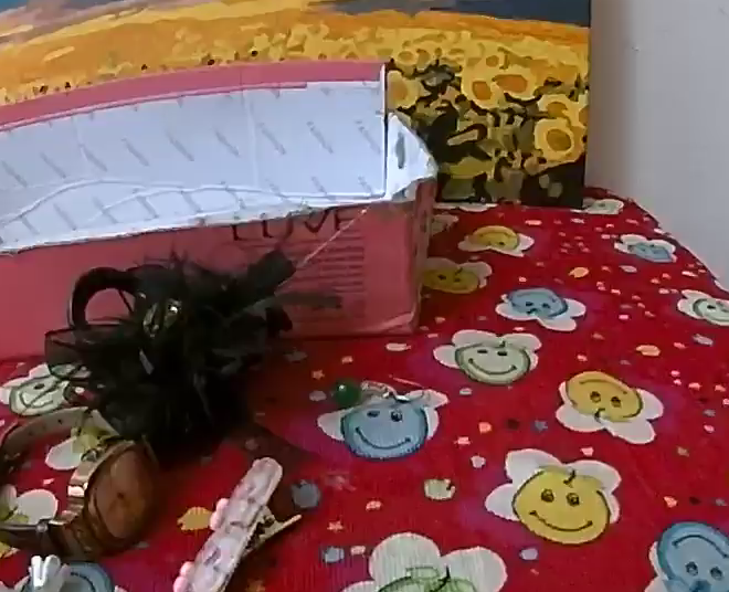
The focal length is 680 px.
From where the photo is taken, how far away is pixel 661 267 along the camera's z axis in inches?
12.82

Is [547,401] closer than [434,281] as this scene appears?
Yes

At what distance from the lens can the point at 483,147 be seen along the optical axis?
16.03 inches

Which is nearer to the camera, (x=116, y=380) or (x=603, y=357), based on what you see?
(x=116, y=380)

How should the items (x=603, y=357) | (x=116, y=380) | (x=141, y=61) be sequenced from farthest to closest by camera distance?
(x=141, y=61) → (x=603, y=357) → (x=116, y=380)

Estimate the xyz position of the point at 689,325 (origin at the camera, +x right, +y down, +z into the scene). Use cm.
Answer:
(13.7, 0.5, 26.6)

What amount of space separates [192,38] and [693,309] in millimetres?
313

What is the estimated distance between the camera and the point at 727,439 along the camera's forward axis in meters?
0.19

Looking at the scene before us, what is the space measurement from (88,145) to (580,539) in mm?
345

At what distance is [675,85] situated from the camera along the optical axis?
0.43 meters

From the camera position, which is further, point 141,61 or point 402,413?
point 141,61

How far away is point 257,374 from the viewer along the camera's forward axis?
0.765 ft

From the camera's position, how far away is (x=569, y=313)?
10.78 inches

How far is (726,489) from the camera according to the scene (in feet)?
0.57

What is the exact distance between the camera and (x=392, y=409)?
212 millimetres

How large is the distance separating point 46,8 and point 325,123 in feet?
0.65

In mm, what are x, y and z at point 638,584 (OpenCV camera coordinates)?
(67, 66, 143)

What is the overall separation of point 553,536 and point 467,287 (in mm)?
150

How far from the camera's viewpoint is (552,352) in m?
0.24

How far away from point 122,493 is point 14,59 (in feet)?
1.15

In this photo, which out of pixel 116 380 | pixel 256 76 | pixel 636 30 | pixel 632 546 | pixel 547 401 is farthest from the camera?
pixel 636 30

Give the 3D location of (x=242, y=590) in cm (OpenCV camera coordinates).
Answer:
(-2.9, 6.7, 14.5)

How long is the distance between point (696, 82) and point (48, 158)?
0.42m
